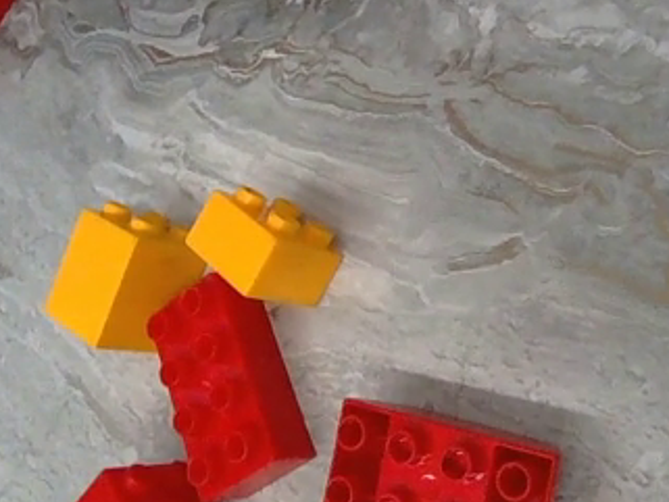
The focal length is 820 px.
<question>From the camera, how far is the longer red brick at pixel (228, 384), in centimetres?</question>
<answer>roughly 24.8 cm</answer>
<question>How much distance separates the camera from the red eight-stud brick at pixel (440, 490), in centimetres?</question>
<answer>roughly 20.2 cm</answer>
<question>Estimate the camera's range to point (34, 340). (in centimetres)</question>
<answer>roughly 34.4 cm</answer>
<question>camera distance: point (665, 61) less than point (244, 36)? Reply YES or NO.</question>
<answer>YES</answer>
